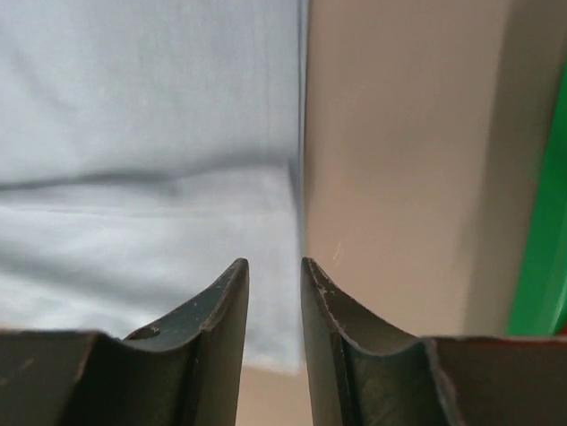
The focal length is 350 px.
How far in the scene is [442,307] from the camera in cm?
22.6

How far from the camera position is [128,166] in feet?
0.698

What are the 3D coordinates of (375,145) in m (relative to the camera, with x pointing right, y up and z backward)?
(0.049, 0.036, -0.186)

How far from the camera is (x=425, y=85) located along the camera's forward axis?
0.169 m

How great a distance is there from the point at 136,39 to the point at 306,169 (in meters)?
0.111

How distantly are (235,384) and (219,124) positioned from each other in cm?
13.7

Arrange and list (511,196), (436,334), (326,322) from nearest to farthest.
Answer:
1. (326,322)
2. (511,196)
3. (436,334)

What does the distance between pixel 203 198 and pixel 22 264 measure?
6.20 inches

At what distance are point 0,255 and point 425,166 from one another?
297mm

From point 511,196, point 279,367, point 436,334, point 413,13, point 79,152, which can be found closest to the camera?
point 413,13

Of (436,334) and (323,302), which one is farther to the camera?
(436,334)

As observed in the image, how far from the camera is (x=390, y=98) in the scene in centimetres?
17.4

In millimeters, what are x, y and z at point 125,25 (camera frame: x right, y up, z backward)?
(-79, 94, -175)

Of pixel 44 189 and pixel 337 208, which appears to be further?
pixel 44 189

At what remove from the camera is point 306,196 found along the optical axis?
0.205 metres

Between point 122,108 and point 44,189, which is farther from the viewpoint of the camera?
point 44,189

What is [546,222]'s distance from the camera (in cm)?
17.7

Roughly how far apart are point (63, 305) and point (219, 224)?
0.154 metres

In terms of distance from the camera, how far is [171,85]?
0.614ft

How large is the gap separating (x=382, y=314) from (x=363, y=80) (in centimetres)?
15.1

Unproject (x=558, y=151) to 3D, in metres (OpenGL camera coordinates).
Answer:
(0.129, 0.029, -0.163)

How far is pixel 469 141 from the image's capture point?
178 mm

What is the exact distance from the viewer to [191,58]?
0.180 metres
